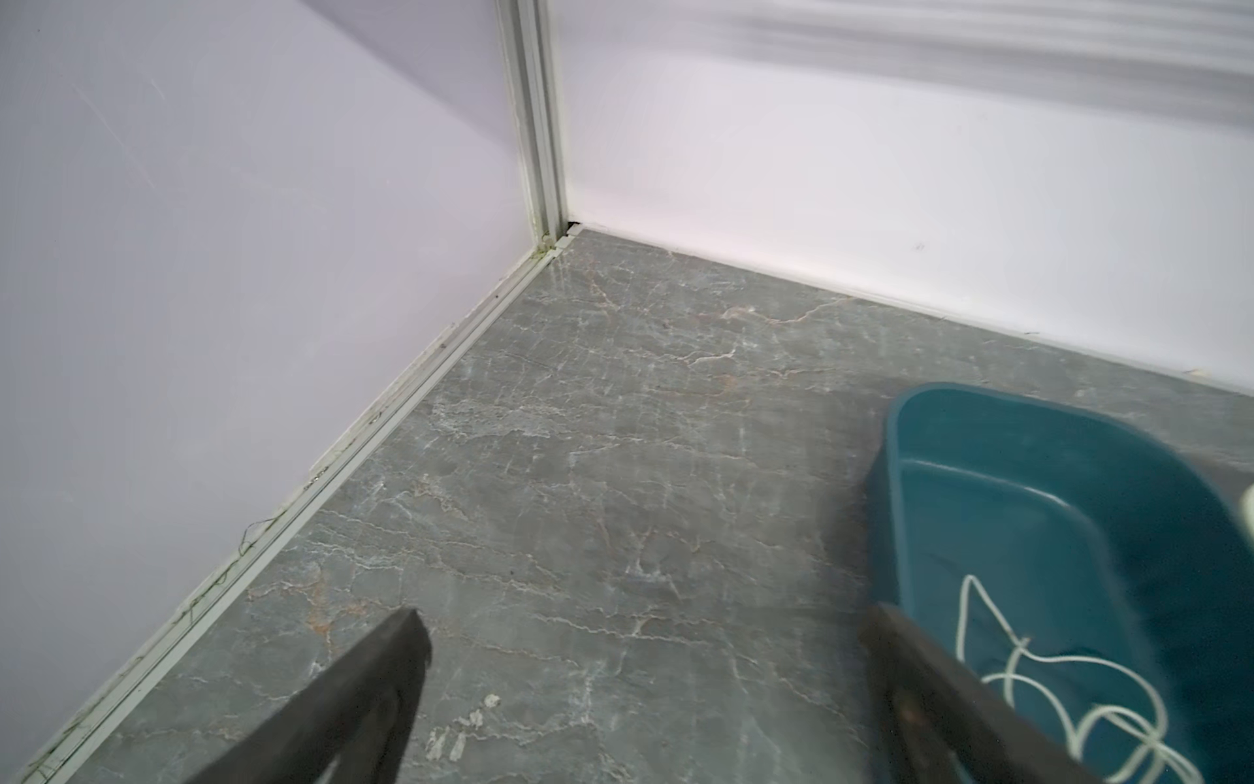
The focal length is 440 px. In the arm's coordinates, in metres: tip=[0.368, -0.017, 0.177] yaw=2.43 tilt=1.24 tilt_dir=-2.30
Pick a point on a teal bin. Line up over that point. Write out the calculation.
Teal bin: pixel (1025, 494)
Where the gripper would land: (621, 754)
Gap right in the picture ≈ 0.264 m
Gap up in the picture ≈ 0.122 m
Picture right, in the arm's axes = (cos(yaw), sin(yaw)) = (cos(2.43), sin(2.43)) = (-0.757, 0.653)
Picture up, in the arm's axes = (-sin(yaw), cos(yaw)) = (-0.653, -0.757)
Move = gap right × picture right + gap up × picture up = 0.264 × (-0.757, 0.653) + 0.122 × (-0.653, -0.757) = (-0.280, 0.080) m
Goal = tip + move = (0.368, -0.017) + (-0.280, 0.080) = (0.088, 0.063) m
Length of the move = √((-0.280)² + 0.080²) = 0.291 m
Already lined up (within 0.02 m)? 0.291 ≥ 0.02, so no
